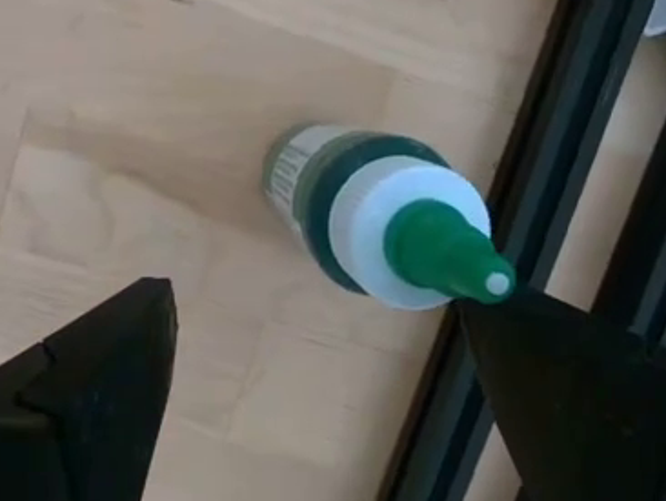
Is 'go right' good advice for getting the gripper to the black frame rail at x=535, y=206, judging by the camera view?
[A] yes
[B] no
=> A
If the gripper moved sideways into the black frame rail at x=535, y=206, which side of the gripper, right or left, would trail behind the contact, as the camera sees it?
[A] right
[B] left
=> B
With fake shallow focus locked on the nearest part of the scene, which of the black frame rail at x=535, y=206 or the small food coloring bottle at x=381, y=215 would look softer?
[A] the small food coloring bottle
[B] the black frame rail
=> B
